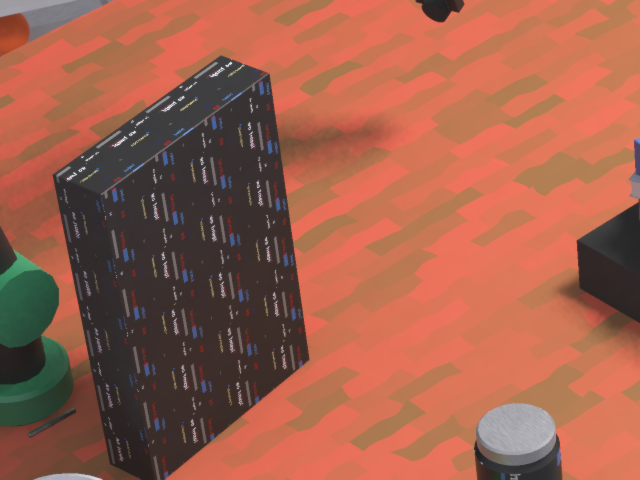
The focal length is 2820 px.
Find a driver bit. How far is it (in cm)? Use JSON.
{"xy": [51, 422], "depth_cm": 252.2}
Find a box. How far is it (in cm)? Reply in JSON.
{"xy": [184, 267], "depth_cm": 237.3}
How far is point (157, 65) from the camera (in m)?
2.996
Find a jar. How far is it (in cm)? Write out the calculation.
Position in the image: (517, 445)
Edge pixels: (475, 441), (559, 441)
Span in the image = 559 - 475 = 84 px
True span: about 6.9 cm
Distance from the camera = focal length * true span / span in the image = 2820 * 6.9 / 84 = 231.6 cm
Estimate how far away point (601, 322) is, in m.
2.560
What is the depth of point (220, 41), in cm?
302.1
